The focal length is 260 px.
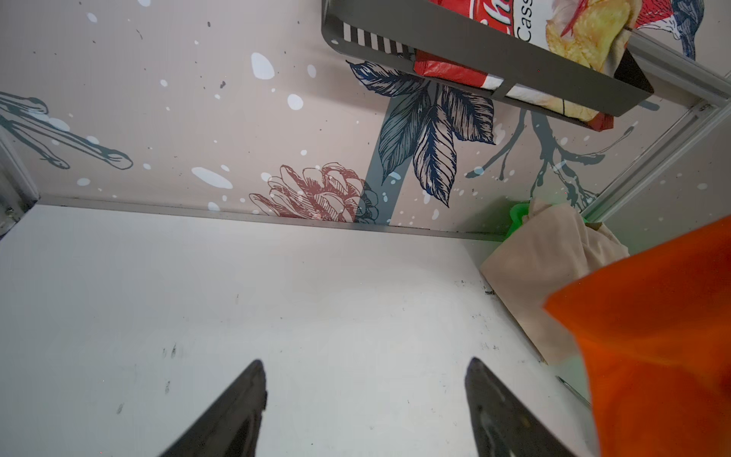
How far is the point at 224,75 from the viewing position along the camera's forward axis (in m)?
0.362

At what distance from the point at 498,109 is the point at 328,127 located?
0.319 m

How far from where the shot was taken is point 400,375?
36.8 centimetres

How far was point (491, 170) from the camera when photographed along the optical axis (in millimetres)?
578

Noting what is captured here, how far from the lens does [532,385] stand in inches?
16.50

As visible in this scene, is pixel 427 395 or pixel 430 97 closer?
pixel 427 395

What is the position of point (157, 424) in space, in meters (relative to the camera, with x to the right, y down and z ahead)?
(-0.213, 0.194, 0.264)

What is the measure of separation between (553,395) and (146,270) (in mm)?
651

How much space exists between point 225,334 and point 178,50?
0.351m

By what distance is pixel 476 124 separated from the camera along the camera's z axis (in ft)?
1.621

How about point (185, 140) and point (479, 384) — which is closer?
point (479, 384)

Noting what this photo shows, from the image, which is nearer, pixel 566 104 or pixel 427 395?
pixel 566 104

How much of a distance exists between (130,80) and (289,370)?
1.370ft

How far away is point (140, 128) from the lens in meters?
0.383

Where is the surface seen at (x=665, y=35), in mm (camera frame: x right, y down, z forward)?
(518, -300, 439)

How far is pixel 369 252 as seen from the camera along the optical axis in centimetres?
51.0

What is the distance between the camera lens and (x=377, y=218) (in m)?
0.594
